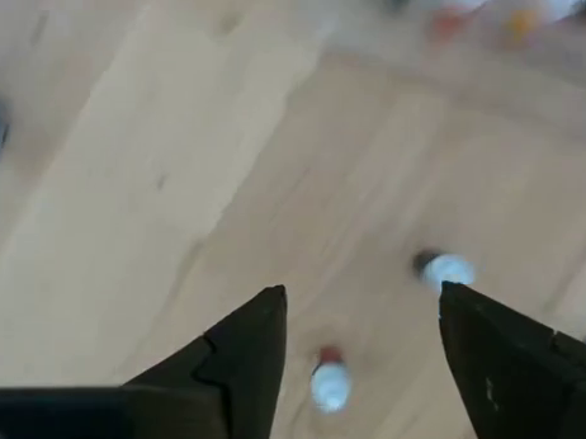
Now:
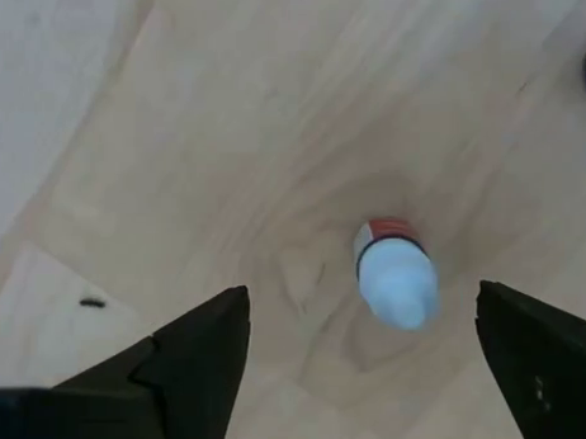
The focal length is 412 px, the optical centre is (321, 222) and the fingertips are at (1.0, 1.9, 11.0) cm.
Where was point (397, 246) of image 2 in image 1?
[331, 367]
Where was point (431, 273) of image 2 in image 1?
[347, 378]
